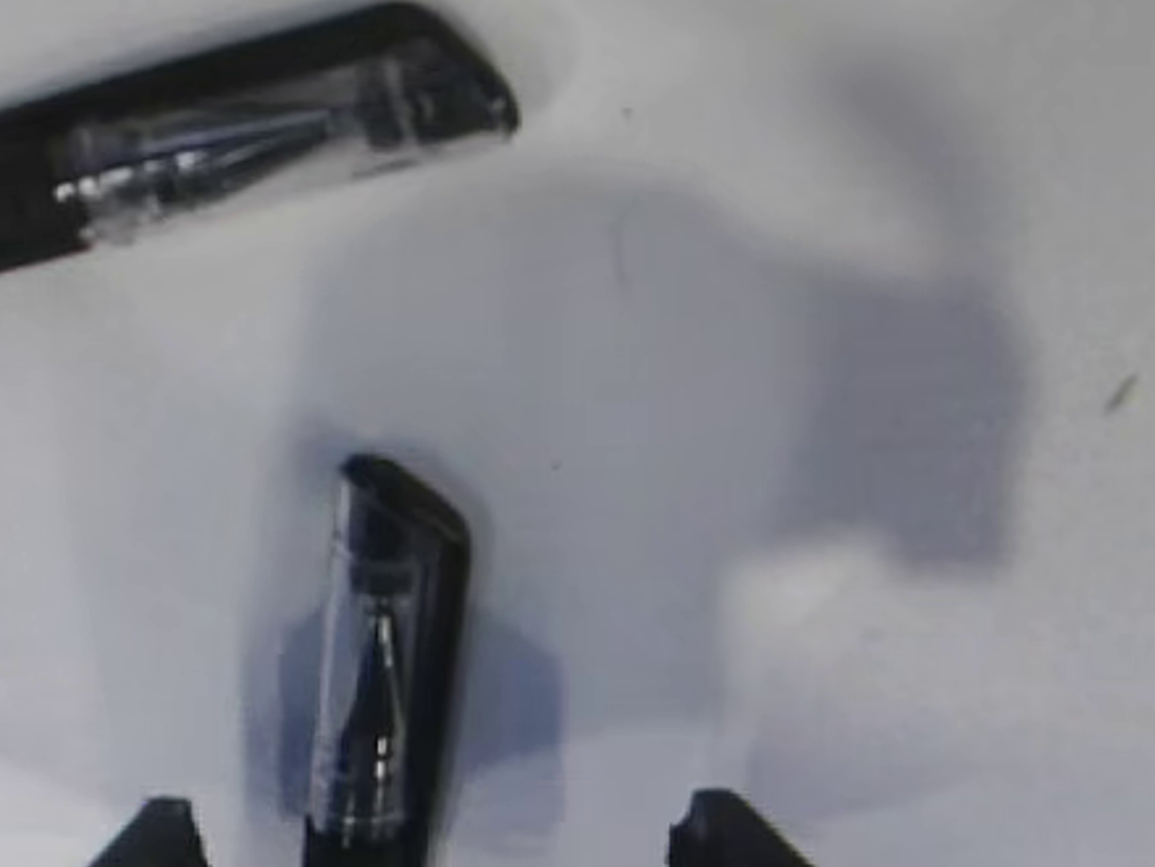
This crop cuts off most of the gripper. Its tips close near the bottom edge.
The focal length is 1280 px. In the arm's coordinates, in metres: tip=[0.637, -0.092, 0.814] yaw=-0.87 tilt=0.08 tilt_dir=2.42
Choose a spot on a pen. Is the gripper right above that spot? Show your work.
Pen: at (374, 88)
Where the gripper would land: (434, 767)
Error right in the image ≈ -0.006 m
Error up in the image ≈ 0.064 m
Image right, in the arm's axes = (cos(yaw), sin(yaw)) = (cos(-0.87), sin(-0.87)) = (0.645, -0.764)
Image up, in the arm's axes = (-sin(yaw), cos(yaw)) = (0.764, 0.645)
Move = error right · image right + error up · image up = -0.006 · (0.645, -0.764) + 0.064 · (0.764, 0.645) = (0.045, 0.046) m
New position = tip + move = (0.637, -0.092) + (0.045, 0.046) = (0.682, -0.046) m
Distance to move = √(0.045² + 0.046²) = 0.064 m
Lined up (within 0.02 m)? 0.064 ≥ 0.02, so no
